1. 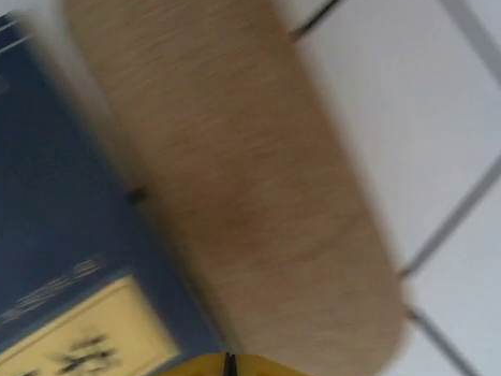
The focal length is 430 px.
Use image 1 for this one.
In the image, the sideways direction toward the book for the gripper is left.
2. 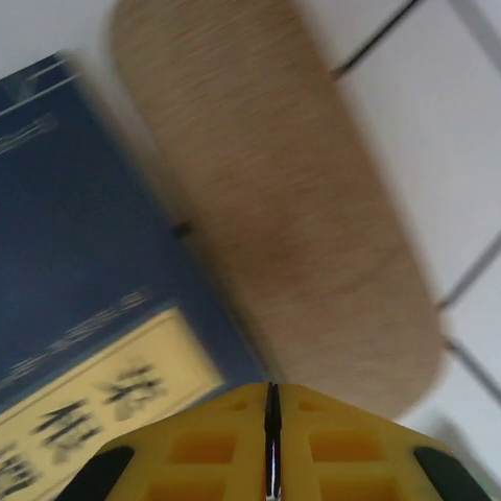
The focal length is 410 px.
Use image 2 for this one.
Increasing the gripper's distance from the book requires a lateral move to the right.
